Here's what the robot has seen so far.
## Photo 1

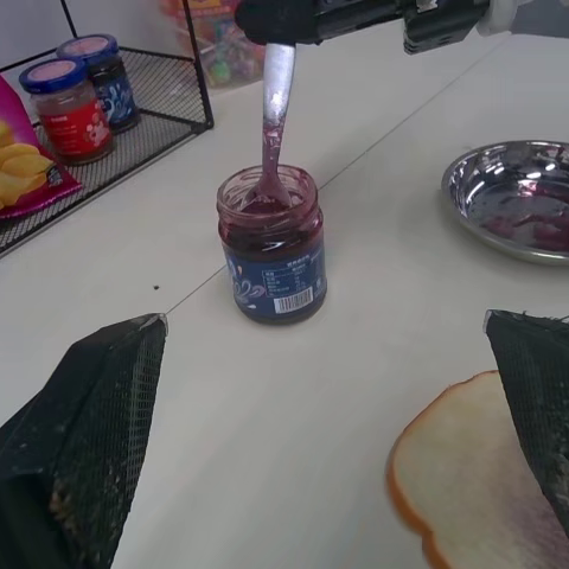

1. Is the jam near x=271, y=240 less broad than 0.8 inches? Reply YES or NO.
NO
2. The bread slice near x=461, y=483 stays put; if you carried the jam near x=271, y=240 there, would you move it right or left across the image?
right
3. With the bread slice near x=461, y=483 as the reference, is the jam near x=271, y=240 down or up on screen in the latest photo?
up
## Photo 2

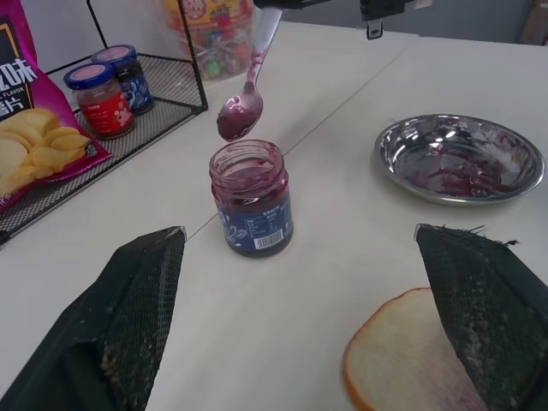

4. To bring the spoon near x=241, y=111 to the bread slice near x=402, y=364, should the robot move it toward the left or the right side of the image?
right
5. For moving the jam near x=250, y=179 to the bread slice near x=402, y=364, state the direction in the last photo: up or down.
down
